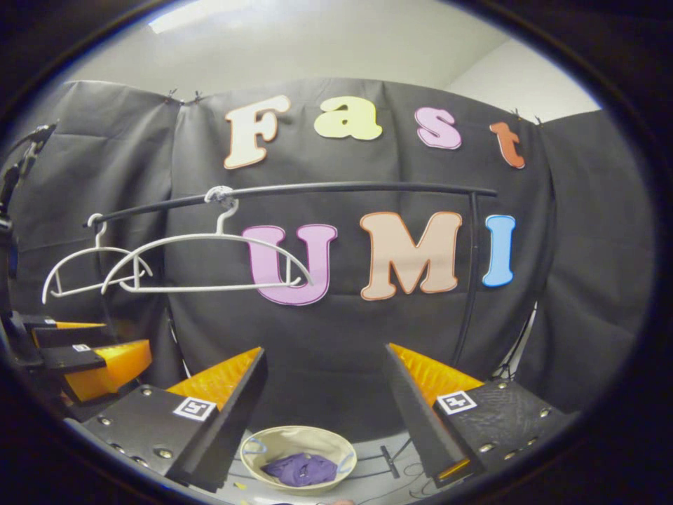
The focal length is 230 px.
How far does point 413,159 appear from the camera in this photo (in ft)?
2.29

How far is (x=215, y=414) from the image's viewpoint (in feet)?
0.20

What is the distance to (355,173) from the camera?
0.69 m

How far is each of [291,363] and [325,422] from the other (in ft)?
1.34

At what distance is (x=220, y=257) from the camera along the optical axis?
0.67m

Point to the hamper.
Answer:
(291, 440)

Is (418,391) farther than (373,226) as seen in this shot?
No

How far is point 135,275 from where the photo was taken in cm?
21.9

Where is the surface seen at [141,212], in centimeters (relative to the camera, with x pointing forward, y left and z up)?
(32.1, 39.4, 9.7)

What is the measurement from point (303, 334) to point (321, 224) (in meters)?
0.42

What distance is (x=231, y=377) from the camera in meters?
0.10

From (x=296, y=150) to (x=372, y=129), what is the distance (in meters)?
0.29

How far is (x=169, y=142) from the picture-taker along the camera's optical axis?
2.069 ft

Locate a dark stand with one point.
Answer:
(8, 203)

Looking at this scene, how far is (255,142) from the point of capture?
2.254 feet

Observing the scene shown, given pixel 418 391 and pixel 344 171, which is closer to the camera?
pixel 418 391

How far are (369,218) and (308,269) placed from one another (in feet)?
0.86

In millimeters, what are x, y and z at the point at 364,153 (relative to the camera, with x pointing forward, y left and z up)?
(699, -100, 383)
